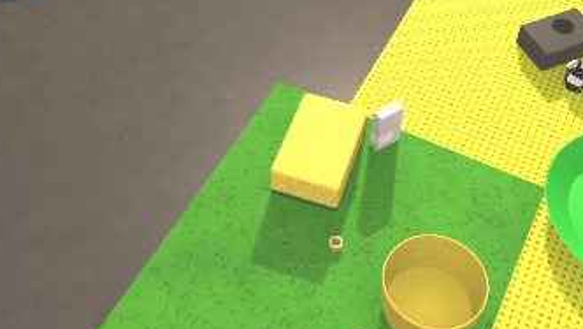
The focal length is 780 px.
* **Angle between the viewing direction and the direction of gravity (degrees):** 36
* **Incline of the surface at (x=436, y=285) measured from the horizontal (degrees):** 0
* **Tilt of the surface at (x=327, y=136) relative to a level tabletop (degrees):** 0
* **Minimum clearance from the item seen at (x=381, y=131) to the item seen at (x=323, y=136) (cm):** 0.8
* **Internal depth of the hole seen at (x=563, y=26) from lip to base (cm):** 1.4
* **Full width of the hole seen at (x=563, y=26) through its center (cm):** 2.7
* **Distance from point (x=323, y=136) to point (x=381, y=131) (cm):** 6.3
